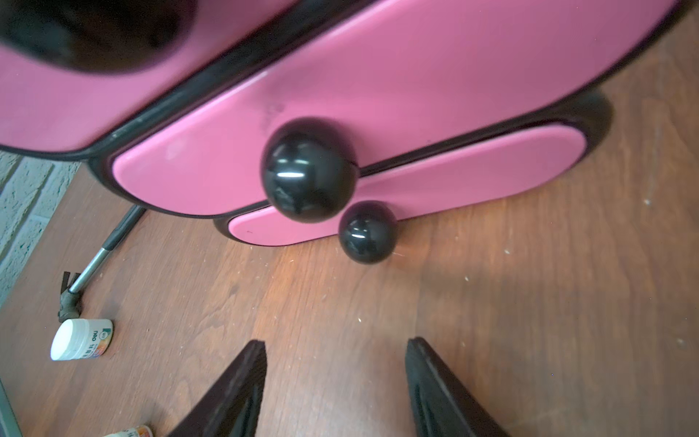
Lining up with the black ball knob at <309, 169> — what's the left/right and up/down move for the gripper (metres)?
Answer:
0.009 left and 0.069 up
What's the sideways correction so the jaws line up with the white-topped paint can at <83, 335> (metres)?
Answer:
0.244 left
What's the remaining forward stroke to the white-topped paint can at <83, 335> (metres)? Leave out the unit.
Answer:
0.095
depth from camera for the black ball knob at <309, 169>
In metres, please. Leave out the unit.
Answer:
0.066
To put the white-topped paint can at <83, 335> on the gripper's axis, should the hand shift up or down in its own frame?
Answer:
down
